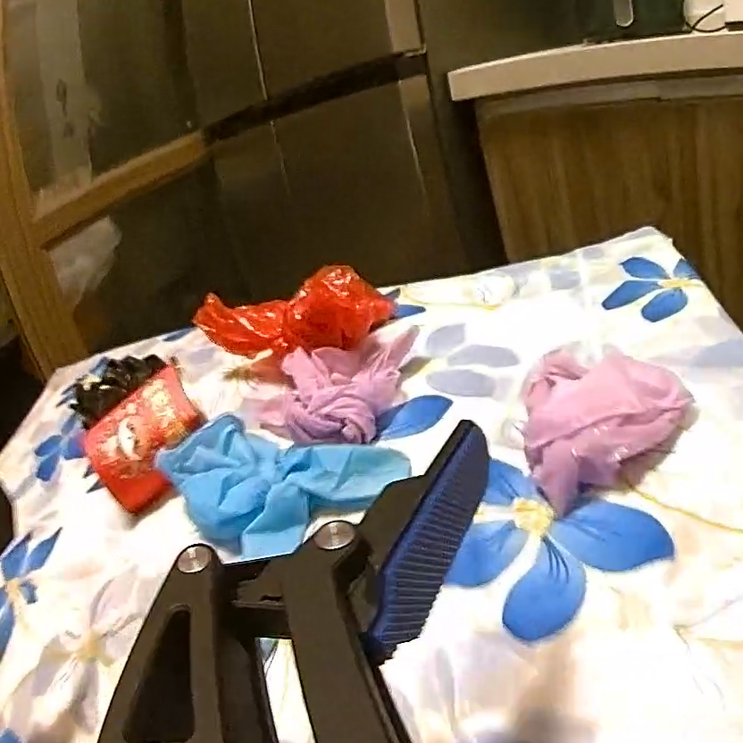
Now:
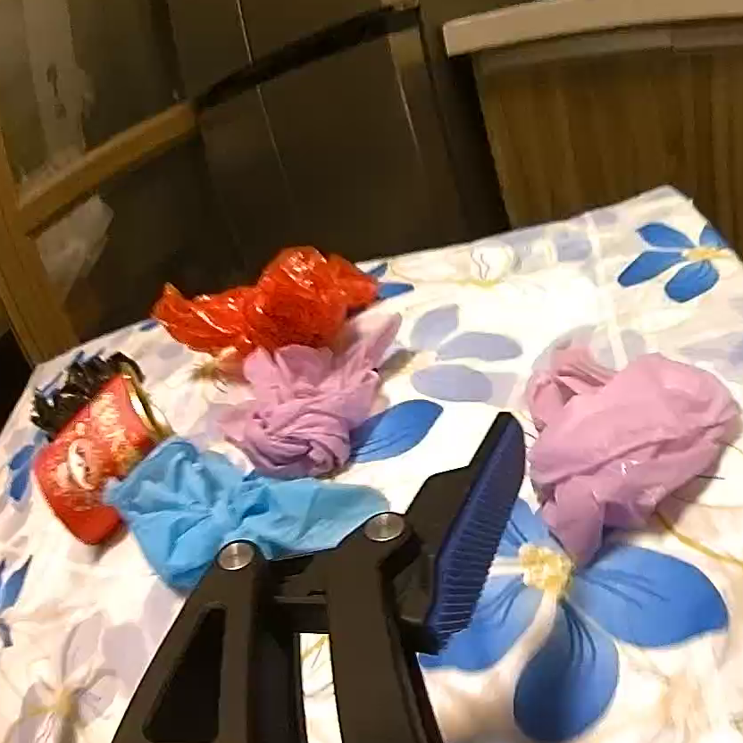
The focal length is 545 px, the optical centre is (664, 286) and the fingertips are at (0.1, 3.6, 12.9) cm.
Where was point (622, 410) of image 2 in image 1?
[595, 391]
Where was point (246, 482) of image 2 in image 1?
[289, 448]
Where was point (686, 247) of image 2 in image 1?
[662, 277]
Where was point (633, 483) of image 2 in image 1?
[602, 443]
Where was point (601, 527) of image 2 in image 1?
[577, 481]
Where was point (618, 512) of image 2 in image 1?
[590, 468]
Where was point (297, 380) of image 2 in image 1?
[332, 373]
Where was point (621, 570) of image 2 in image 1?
[592, 516]
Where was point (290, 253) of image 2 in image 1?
[329, 269]
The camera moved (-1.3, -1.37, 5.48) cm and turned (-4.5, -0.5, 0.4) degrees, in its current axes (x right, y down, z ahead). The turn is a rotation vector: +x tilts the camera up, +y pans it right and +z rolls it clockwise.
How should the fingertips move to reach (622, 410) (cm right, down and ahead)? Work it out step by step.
Same point in image 1: (595, 391)
Lens distortion: small
Corrected for the turn = (595, 391) rotated by (4.5, 0.5, -0.4) degrees = (601, 348)
Shift in y = 348 - 410 = -62 px
Pixels from centre = 348 - 286 = 62 px
Depth = (focal length * move down - pixels from centre * move ahead) / shift = (545 * (-1.37) - 62 * 5.48) / (-62) = (-746.65 - 339.76) / (-62) = -1086.41 / (-62) = 17.5 cm
Right of the camera = (x - centre x) * depth / focal length = (622 - 664) * 17.5 / 545 = -1.3 cm
Down from the camera = (y - centre y) * depth / focal length = (410 - 286) * 17.5 / 545 = 4.0 cm
Offset = (right, down, depth) - fingertips = (-1.3, 4.0, 17.5) - (0.1, 3.6, 12.9) = (-1.4, 0.4, 4.6) cm
Between the fingers? no
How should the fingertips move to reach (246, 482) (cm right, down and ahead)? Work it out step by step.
Same point in image 1: (289, 448)
Lens distortion: too large to triangulate
Depth ~ 14.5 cm
Right of the camera ~ -15.3 cm
Down from the camera ~ 7.2 cm
Offset = (right, down, depth) - fingertips = (-15.3, 7.2, 14.5) - (0.1, 3.6, 12.9) = (-15.4, 3.6, 1.6) cm
Between the fingers? no
